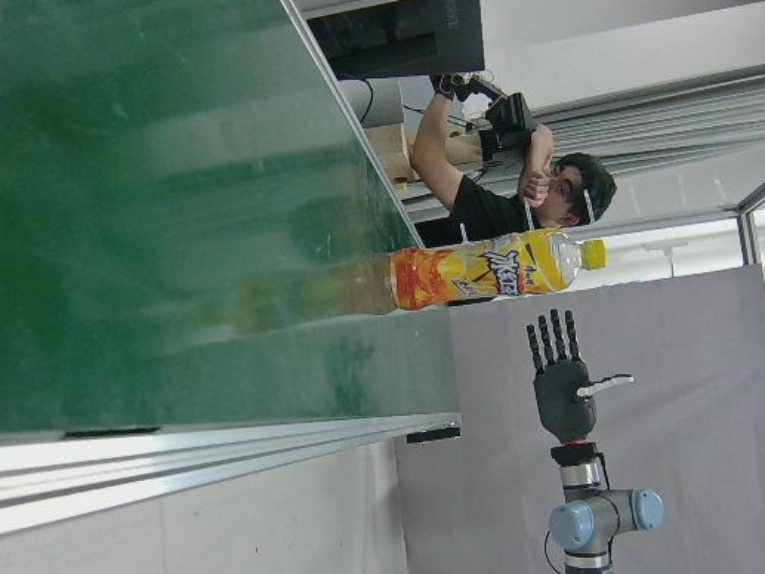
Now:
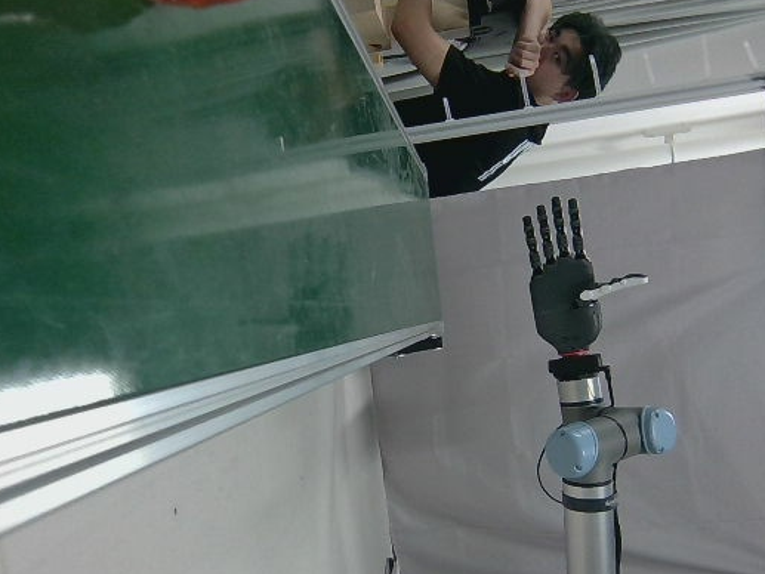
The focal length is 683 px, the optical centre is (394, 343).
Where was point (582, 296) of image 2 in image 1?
[578, 393]
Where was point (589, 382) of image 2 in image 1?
[587, 467]
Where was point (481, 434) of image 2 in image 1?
[495, 518]
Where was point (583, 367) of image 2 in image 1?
[581, 454]
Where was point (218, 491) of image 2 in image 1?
[283, 541]
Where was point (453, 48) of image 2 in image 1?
[466, 177]
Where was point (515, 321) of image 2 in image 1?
[525, 415]
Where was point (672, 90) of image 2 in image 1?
[655, 219]
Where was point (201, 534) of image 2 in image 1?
[272, 573]
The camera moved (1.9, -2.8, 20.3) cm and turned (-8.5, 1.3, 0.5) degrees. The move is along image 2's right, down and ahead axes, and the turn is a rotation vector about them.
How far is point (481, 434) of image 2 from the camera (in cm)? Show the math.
In image 1: (495, 518)
Lens distortion: small
Without the rotation = (495, 518) rotated by (8.5, -1.3, -0.5) degrees = (478, 412)
Shift in y = 412 - 434 = -22 px
Pixels from centre = 412 - 343 = 69 px
Depth = (focal length × move down - pixels from centre × move ahead) / shift = (683 × (-2.8) - 69 × 20.3) / (-22) = (-1912.4 - 1400.7) / (-22) = -3313.1 / (-22) = 150.6 cm
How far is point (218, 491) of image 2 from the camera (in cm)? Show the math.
In image 1: (283, 541)
Lens distortion: small
Without the rotation = (283, 541) rotated by (8.5, -1.3, -0.5) degrees = (272, 436)
Shift in y = 436 - 491 = -55 px
Pixels from centre = 436 - 343 = 93 px
Depth = (focal length × move down - pixels from centre × move ahead) / shift = (683 × (-2.8) - 93 × 20.3) / (-55) = (-1912.4 - 1887.9) / (-55) = -3800.3 / (-55) = 69.1 cm
